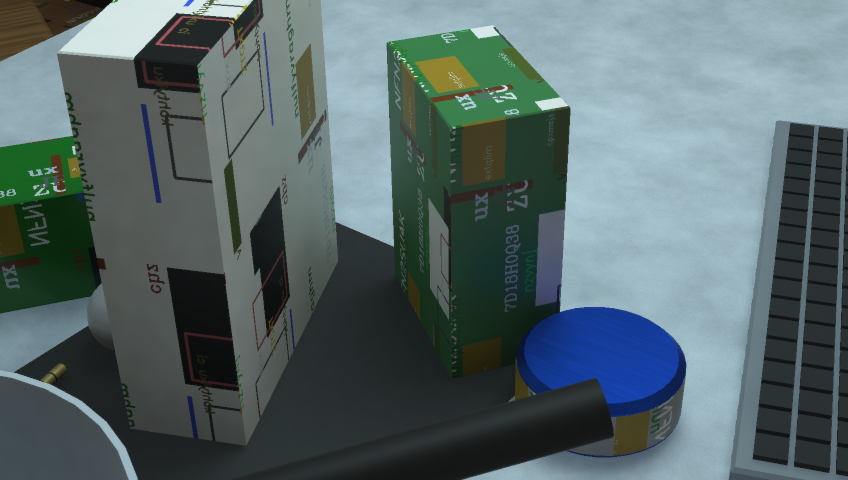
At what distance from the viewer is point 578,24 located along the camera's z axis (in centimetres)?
105.1

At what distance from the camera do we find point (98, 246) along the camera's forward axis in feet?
1.908

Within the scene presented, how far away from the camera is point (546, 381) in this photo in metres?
0.616

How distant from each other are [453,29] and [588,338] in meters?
0.465

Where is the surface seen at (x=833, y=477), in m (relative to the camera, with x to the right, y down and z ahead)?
(0.191, 0.111, 0.589)

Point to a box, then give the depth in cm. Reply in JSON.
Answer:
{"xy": [204, 198], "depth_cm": 55.3}

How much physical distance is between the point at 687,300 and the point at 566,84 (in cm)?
28.0

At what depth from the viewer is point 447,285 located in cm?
64.6

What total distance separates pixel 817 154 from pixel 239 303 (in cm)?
42.6

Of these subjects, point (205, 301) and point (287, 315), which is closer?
point (205, 301)

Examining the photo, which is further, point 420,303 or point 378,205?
point 378,205

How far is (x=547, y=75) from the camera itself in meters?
0.973

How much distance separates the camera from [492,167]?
0.608 metres

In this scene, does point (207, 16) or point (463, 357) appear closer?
point (207, 16)

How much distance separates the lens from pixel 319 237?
28.35 inches

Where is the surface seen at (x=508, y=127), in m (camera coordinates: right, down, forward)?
(0.040, -0.053, 0.599)

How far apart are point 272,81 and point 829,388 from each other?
12.48 inches

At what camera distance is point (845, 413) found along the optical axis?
0.621 m
